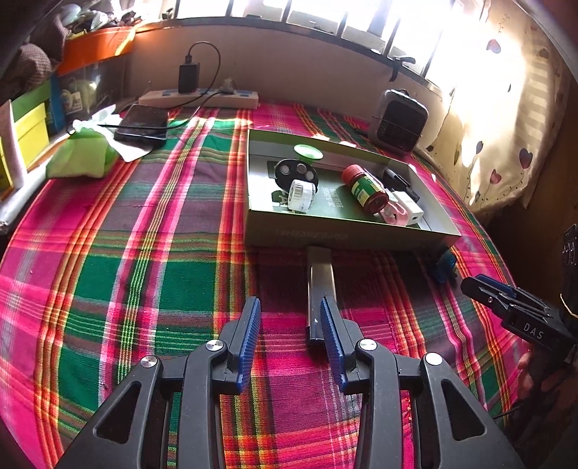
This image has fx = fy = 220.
From the viewpoint of this photo, the plaid cloth seen at (145, 253) is 14.3 cm away.
The z-distance from the camera to pixel (436, 129) is 50.5 cm.
In this image, the depth of the green tray seen at (347, 236) is roughly 17.4 cm.
The distance from the camera to the long dark flat bar seen at (320, 289) comes out to 15.0 cm.
For pixel (364, 360) versus pixel (307, 361), the deeper object is pixel (307, 361).
The long dark flat bar seen at (320, 289) lies at a distance from the green tray seen at (347, 236) of about 5.1 cm.
Looking at pixel (272, 79) and pixel (163, 384), what sits nearer the lens is pixel (163, 384).
The distance between the lens and pixel (471, 161) is 45.7 cm.
